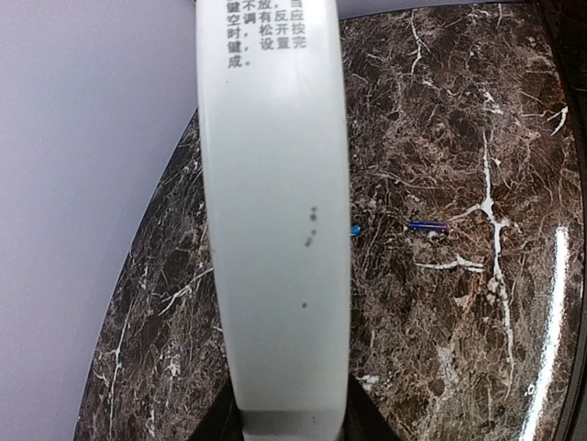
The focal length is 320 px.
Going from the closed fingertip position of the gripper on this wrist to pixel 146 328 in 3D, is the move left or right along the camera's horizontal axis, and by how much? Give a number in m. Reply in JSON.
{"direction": "left", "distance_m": 0.232}

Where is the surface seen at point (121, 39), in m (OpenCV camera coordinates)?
(-0.348, -0.385, 0.528)

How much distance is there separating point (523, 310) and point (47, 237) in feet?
2.301

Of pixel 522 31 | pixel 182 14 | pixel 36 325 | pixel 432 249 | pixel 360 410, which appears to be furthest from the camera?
pixel 182 14

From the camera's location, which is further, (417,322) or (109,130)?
(109,130)

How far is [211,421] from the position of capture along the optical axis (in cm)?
6.7

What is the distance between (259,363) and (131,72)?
0.689 metres

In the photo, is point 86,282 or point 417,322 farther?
point 86,282

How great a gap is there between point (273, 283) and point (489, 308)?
27.6cm

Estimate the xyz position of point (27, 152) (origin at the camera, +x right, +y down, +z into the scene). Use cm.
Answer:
(-45.8, -12.3, 41.7)

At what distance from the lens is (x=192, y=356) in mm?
394

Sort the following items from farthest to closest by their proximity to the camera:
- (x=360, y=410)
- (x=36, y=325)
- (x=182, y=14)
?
(x=182, y=14) > (x=36, y=325) > (x=360, y=410)

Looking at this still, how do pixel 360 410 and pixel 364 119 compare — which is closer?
pixel 360 410

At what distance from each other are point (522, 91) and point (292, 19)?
41.8cm

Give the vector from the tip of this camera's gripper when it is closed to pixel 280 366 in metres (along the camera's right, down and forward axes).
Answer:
(-0.004, -0.022, -0.028)

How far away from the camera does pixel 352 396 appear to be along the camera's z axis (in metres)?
0.079

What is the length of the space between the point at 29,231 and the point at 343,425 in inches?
23.60

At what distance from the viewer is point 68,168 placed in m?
0.487

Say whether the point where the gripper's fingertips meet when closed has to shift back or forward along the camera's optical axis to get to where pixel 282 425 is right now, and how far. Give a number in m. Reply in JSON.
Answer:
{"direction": "back", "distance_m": 0.023}

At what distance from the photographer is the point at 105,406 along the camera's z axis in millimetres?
440

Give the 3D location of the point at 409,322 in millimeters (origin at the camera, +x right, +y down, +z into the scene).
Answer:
(121, 98, 281)

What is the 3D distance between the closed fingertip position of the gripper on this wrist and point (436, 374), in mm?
224

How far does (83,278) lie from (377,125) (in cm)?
58.9

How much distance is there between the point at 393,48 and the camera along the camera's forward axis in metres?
0.450

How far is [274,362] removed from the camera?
0.212 ft

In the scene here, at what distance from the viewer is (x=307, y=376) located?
0.214 ft

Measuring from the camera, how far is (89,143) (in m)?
0.516
